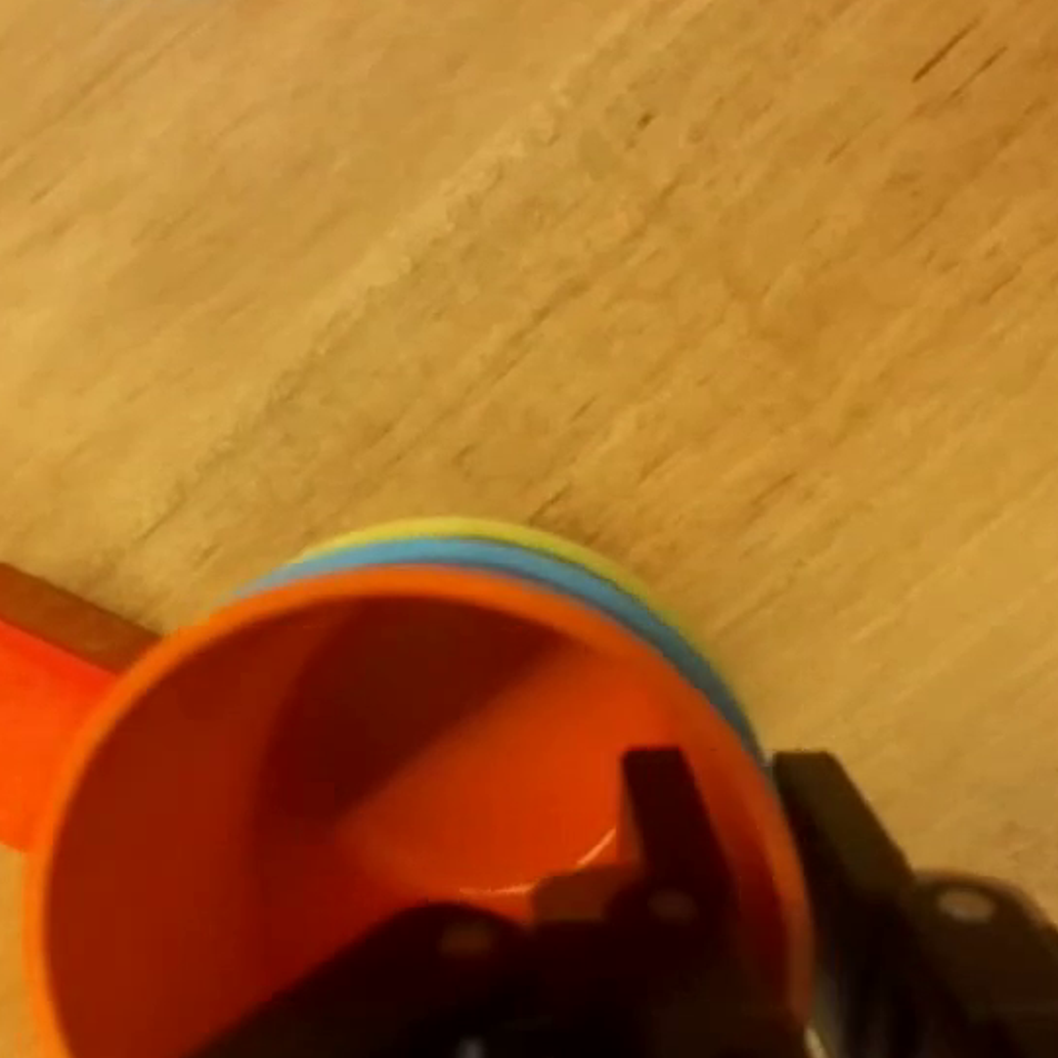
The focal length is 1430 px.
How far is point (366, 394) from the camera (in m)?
0.250
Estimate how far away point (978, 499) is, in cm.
24.5
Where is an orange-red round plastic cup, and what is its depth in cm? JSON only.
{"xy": [343, 763], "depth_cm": 22.5}
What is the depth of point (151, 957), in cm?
18.5
